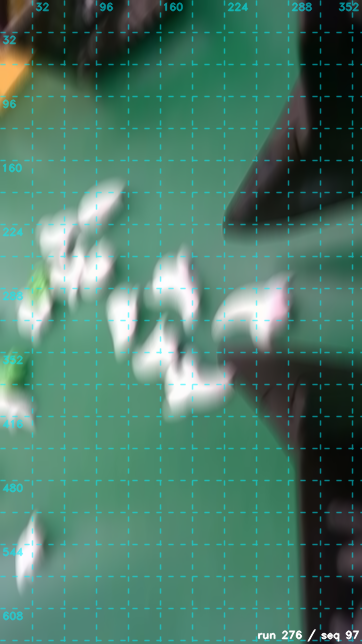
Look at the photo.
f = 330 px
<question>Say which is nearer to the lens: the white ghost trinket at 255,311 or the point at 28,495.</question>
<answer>The white ghost trinket at 255,311.</answer>
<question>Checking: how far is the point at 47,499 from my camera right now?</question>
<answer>20.4 cm.</answer>
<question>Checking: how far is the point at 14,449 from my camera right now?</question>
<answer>22.7 cm.</answer>
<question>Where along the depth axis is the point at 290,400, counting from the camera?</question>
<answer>6.3 cm.</answer>
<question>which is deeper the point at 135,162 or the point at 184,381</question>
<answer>The point at 135,162.</answer>
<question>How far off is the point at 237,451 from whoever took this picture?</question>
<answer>14.1 cm.</answer>
